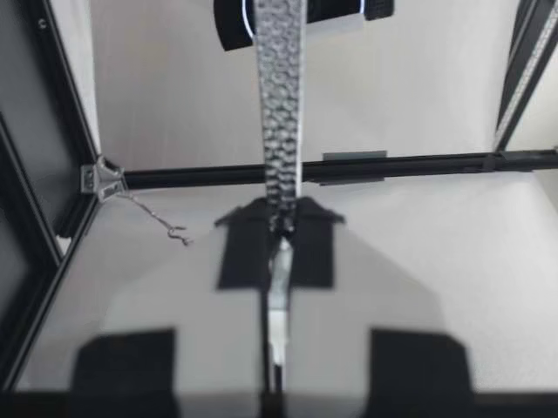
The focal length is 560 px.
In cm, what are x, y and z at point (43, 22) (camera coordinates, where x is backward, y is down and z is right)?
(-60.2, -21.2, -25.3)

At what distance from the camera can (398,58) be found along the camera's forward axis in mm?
753

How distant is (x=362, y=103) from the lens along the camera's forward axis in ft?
2.560

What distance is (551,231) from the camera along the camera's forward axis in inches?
26.37

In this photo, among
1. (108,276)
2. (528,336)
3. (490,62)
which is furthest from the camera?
(490,62)

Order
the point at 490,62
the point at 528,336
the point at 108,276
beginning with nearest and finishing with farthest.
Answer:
1. the point at 528,336
2. the point at 108,276
3. the point at 490,62

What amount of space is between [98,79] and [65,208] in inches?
7.86

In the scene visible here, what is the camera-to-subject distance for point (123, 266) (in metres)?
0.654

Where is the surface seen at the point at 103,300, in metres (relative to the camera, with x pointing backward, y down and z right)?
(-0.615, 0.093, -0.191)

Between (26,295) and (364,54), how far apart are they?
51.5 centimetres

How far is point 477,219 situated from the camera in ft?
2.254

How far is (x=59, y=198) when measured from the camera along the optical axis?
2.168 ft

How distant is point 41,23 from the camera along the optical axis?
1.979 feet

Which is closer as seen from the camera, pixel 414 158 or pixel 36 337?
pixel 36 337

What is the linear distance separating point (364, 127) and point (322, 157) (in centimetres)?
7.9

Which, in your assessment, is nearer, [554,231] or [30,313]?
[30,313]

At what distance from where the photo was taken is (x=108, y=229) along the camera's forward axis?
70.5cm

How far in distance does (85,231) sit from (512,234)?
52.1 centimetres

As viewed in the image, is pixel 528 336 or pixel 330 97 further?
pixel 330 97

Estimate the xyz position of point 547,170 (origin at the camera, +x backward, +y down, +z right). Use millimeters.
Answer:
(-768, -65, 375)

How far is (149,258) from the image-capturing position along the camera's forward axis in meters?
0.661

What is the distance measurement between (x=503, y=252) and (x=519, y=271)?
1.24 inches

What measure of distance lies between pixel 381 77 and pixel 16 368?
568 millimetres
